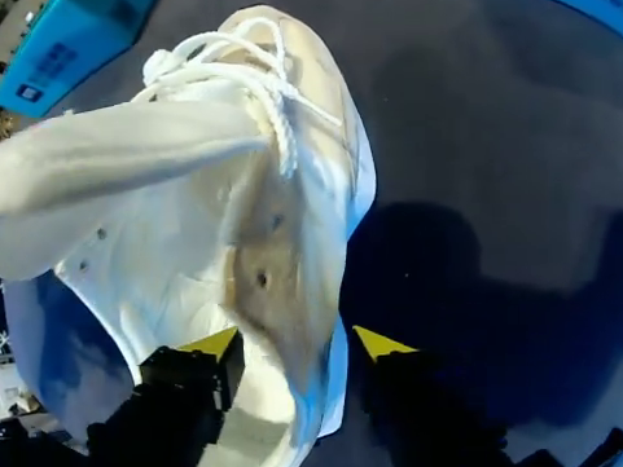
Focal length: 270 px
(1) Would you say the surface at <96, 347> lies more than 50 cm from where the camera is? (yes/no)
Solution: No
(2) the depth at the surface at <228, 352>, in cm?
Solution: From where the picture was taken, the surface at <228, 352> is about 8.3 cm away.
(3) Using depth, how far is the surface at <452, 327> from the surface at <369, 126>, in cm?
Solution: The real-world distance between the surface at <452, 327> and the surface at <369, 126> is approximately 13.7 cm.
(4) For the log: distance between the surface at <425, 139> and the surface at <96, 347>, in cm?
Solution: The actual distance between the surface at <425, 139> and the surface at <96, 347> is close to 37.0 cm.
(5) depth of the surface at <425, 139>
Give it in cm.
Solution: The distance from the camera to the surface at <425, 139> is 15.5 cm.
